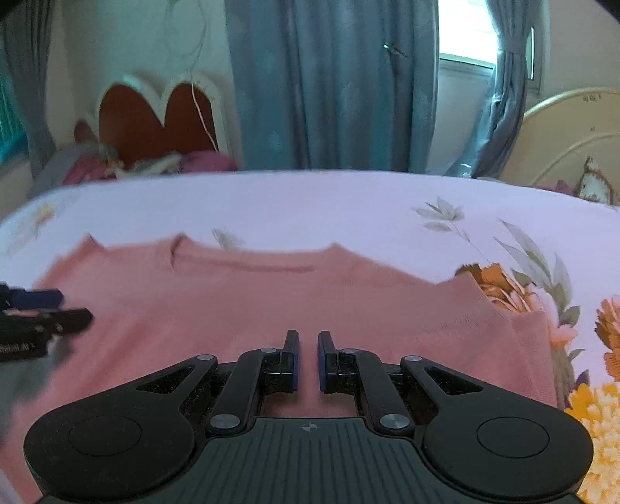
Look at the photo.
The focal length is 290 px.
What's the camera's distance to pixel (155, 86)?
a: 2161 millimeters
b: 1215 millimeters
c: 683 millimeters

b: 1215 millimeters

Checking: how far is pixel (128, 200) from my camera right now?
a: 1653 millimeters
b: 422 millimeters
c: 835 millimeters
d: 3272 millimeters

b: 422 millimeters

Tell me how far into the scene pixel (210, 136) sits, measured from the camera.
a: 2078 millimeters
b: 1301 millimeters

b: 1301 millimeters

Depth to pixel (276, 294), please.
a: 439 millimeters
b: 222 millimeters

b: 222 millimeters

Tell me the distance from the viewpoint to pixel (393, 140).
a: 316 millimeters
b: 1037 millimeters
c: 470 millimeters
d: 698 millimeters

b: 1037 millimeters

pixel (498, 86) further from lens than pixel (174, 121)
a: No
b: Yes

a: No

Can you measure pixel (210, 136) to pixel (276, 294)?
a: 2752 millimeters
b: 674 millimeters
c: 333 millimeters
d: 1361 millimeters

d: 1361 millimeters

